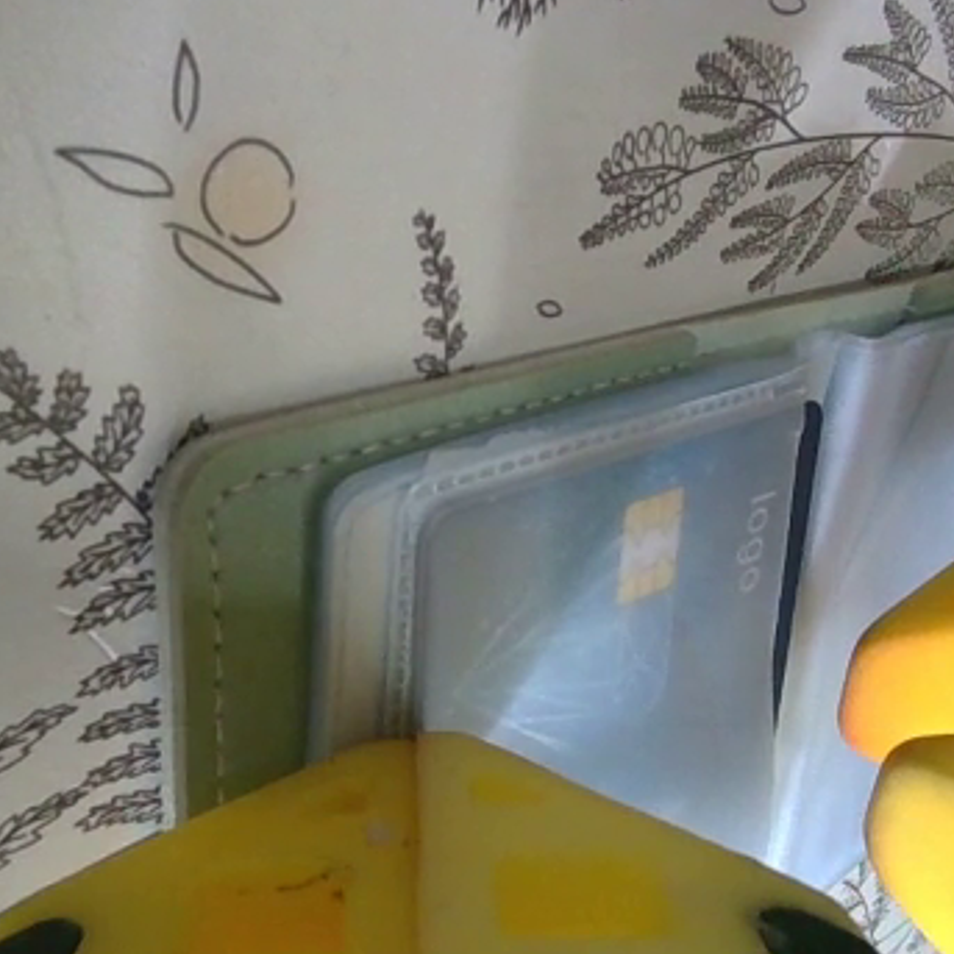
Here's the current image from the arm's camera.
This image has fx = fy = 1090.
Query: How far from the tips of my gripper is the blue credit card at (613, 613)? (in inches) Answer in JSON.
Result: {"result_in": 1.1}
